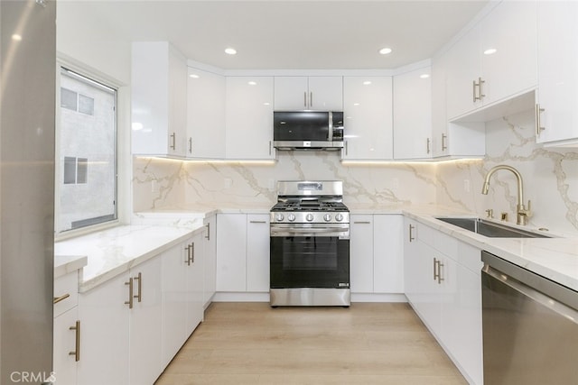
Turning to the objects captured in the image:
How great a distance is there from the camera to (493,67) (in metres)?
1.89

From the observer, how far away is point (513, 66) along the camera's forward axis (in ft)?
5.57

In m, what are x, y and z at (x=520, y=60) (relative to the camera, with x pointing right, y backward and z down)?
(1.26, -1.64, -0.72)

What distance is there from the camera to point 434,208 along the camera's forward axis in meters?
3.03

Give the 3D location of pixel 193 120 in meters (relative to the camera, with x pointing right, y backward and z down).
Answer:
(-0.93, -2.96, -0.71)

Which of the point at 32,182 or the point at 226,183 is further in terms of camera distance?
the point at 226,183

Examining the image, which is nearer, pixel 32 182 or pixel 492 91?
pixel 32 182

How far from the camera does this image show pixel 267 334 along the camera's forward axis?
2352mm

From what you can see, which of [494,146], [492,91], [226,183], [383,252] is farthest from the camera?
[226,183]

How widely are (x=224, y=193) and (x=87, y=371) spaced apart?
2.41 metres

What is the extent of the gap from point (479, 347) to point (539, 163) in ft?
3.98

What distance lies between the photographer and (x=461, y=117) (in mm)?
2350

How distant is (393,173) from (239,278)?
202 centimetres

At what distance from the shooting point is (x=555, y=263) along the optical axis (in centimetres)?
109

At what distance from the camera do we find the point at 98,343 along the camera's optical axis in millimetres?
1216

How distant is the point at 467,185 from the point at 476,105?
0.92 metres

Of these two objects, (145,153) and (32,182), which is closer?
(32,182)

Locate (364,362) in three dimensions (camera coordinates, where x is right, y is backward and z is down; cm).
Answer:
(49, -198, 112)

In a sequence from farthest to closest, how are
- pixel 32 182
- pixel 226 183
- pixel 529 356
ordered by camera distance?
pixel 226 183
pixel 529 356
pixel 32 182

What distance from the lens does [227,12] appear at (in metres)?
2.05

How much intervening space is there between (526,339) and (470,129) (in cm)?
185

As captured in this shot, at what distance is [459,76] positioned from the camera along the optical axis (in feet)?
7.66

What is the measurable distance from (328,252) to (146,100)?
80.6 inches
